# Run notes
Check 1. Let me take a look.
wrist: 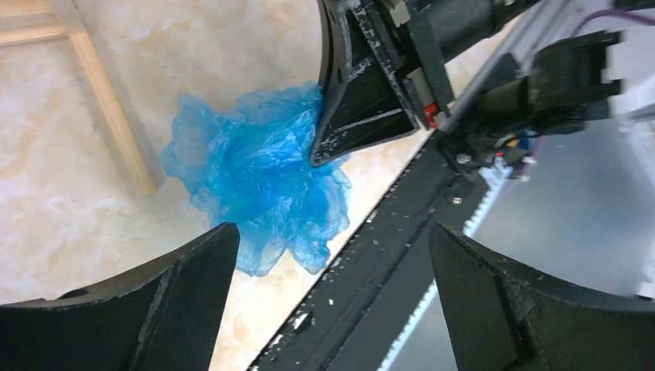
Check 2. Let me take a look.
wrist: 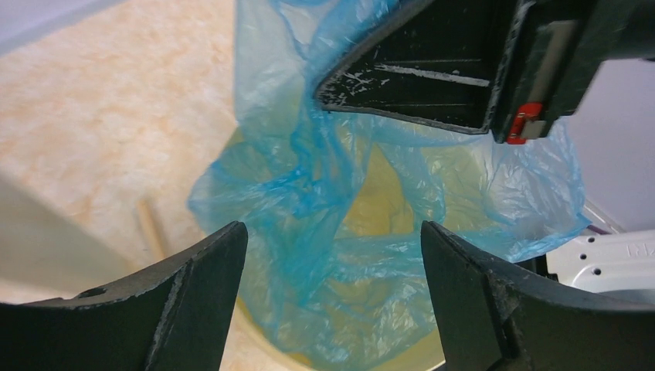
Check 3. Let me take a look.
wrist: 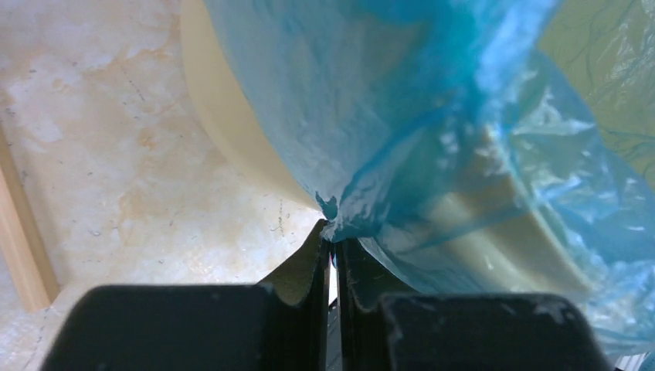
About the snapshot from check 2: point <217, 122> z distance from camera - 51.4 cm.
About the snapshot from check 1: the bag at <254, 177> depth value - 20.1 cm.
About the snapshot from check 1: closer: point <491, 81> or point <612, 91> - Point <612, 91>.
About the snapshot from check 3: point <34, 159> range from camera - 20.7 cm.
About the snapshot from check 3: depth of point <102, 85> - 22.2 cm.
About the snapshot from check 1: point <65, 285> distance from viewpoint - 24.5 cm.
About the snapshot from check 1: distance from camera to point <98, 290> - 7.5 cm.
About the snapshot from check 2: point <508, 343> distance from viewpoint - 7.4 cm.
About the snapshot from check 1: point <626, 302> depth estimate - 6.2 cm.
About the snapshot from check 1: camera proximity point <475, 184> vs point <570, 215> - Point <475, 184>.
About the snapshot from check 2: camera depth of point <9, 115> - 43.3 cm.
